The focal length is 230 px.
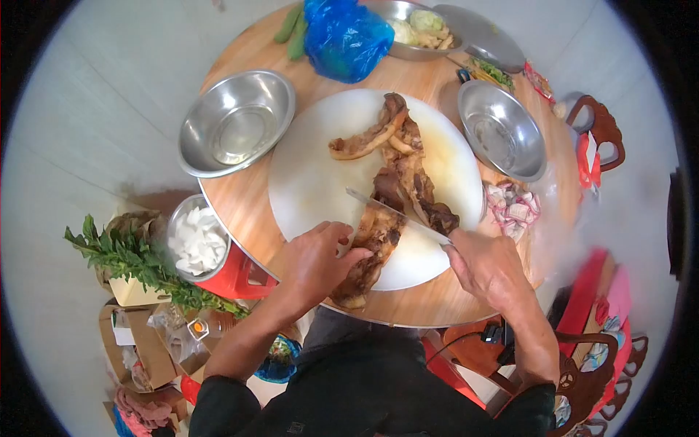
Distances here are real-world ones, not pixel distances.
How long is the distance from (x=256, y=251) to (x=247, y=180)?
149mm

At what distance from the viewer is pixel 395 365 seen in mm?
452

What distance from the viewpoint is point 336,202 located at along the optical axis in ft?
1.298

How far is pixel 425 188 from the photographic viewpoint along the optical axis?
373mm

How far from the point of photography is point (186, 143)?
37.2cm

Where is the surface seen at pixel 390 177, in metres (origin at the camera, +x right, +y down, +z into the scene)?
(0.079, -0.073, 0.354)

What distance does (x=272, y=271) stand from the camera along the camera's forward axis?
0.395 meters

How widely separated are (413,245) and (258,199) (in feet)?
1.014

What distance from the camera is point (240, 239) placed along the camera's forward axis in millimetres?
406

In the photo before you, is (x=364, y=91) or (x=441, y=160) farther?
(x=364, y=91)

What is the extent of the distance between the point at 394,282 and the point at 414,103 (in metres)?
0.400

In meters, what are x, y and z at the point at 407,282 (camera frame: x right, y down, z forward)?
(0.112, 0.101, 0.361)

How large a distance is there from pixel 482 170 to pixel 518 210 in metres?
0.124

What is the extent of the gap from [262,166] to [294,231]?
0.546 ft

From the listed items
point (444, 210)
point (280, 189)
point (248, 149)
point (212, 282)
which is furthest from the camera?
point (212, 282)

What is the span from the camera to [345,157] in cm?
38.6

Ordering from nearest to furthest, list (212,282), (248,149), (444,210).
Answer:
(444,210) < (248,149) < (212,282)

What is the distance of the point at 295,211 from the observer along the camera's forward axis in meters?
0.392

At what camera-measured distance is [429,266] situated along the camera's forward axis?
37.1 centimetres

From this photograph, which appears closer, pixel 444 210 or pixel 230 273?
pixel 444 210

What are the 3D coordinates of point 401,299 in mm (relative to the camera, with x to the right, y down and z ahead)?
(110, 141, 388)

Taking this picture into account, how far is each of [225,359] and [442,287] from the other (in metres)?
0.400
